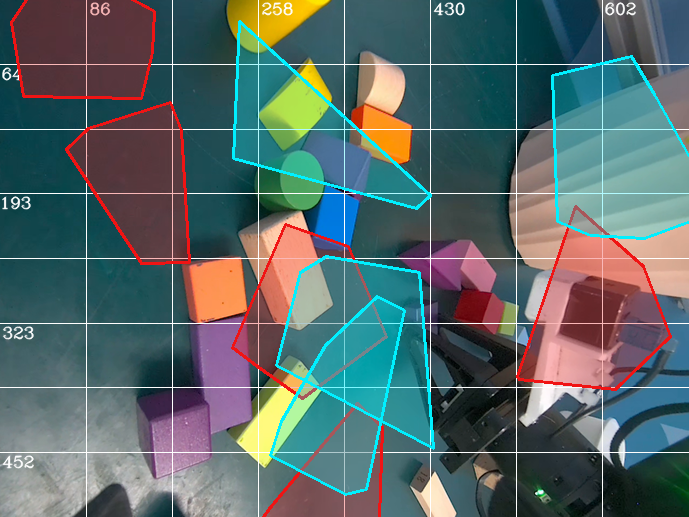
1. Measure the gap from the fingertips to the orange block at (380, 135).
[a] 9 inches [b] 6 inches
a
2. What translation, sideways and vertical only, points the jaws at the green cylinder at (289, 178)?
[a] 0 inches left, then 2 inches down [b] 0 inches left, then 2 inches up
b
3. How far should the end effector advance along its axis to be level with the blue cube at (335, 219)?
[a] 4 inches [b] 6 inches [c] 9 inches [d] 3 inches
b
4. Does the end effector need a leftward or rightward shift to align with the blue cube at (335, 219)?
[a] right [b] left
a
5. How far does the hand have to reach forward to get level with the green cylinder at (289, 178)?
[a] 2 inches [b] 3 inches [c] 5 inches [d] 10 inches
c
